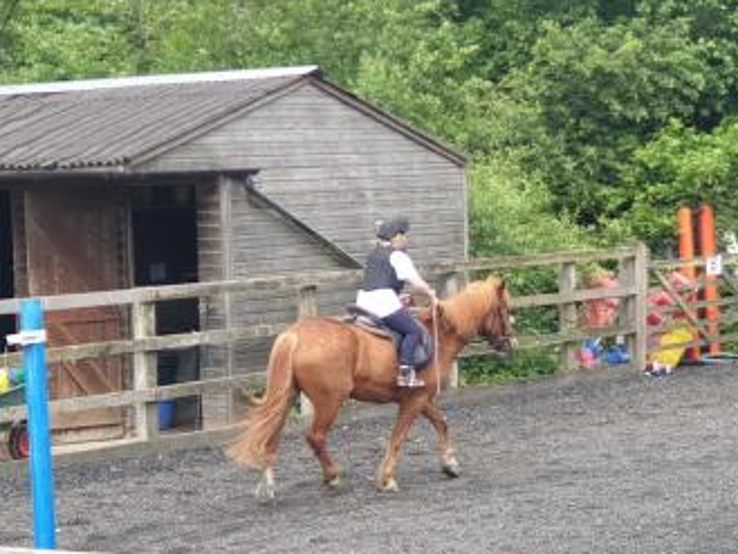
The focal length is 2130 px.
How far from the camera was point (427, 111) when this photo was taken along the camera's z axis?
25.8 m

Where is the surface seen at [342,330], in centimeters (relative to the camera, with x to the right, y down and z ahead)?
(-18, 37, 1443)

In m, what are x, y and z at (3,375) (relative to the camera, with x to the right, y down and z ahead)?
(-2.75, 0.74, 16.00)

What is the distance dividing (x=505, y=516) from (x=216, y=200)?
20.3ft

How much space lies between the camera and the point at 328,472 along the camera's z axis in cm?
1473

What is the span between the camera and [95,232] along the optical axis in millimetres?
19083

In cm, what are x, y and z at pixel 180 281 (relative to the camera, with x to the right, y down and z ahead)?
(-179, 4, 2025)

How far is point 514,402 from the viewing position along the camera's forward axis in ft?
65.0

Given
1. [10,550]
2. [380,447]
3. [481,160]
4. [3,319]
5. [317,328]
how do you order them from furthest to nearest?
[481,160] > [3,319] > [380,447] > [317,328] > [10,550]

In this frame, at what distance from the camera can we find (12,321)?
21396mm

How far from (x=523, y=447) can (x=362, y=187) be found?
4.78 metres

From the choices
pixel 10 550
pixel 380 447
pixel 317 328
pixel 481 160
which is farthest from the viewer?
pixel 481 160

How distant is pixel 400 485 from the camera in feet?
49.0

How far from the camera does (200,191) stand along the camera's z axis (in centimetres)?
1873

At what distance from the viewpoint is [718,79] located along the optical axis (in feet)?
91.2

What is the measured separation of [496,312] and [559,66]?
39.5ft

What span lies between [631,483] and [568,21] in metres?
14.7

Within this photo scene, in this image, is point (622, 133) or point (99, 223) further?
point (622, 133)

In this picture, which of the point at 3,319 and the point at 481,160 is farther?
the point at 481,160

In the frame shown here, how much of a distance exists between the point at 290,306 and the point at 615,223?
285 inches

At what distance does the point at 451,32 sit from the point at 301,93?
8.47 m

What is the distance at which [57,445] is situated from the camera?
17845mm

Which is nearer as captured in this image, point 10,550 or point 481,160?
point 10,550
